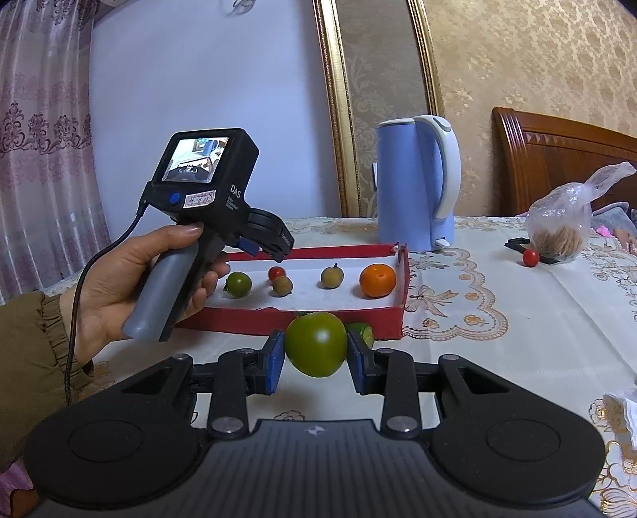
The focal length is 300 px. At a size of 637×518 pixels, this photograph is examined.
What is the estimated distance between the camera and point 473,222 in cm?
63.8

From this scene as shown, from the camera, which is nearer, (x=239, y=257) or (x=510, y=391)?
(x=510, y=391)

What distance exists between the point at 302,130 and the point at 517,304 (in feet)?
3.349

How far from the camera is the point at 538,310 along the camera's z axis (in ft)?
0.871

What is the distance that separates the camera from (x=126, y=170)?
119.9 centimetres

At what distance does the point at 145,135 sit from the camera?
1.134m

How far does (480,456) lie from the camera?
0.137 feet

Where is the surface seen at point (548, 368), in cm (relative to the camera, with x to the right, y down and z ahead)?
(19.9, 8.7, 18.5)

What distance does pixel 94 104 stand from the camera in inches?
42.65

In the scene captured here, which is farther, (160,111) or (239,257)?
(160,111)

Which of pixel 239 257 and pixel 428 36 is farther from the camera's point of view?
pixel 428 36

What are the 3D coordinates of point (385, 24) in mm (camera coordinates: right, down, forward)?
(263, -898, 813)

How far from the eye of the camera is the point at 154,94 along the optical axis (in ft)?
3.482

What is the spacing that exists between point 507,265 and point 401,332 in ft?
0.824

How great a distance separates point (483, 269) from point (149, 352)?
458 millimetres

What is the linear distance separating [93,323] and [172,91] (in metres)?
1.291

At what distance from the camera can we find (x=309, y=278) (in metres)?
0.441

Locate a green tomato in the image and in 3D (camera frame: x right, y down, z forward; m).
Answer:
(317, 344), at (0.001, 0.033, 0.125)
